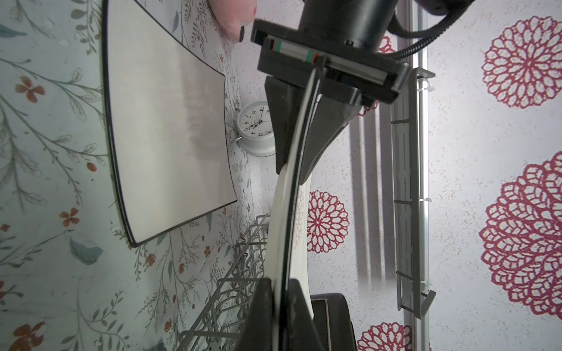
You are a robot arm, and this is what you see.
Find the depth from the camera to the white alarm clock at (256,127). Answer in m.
The depth is 0.438 m.
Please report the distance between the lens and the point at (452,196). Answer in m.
I'd estimate 0.506 m.
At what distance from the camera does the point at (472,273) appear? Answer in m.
The depth is 0.524 m.
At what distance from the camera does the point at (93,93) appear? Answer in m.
About 0.171 m.
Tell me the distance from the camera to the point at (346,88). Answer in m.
Depth: 0.126 m.
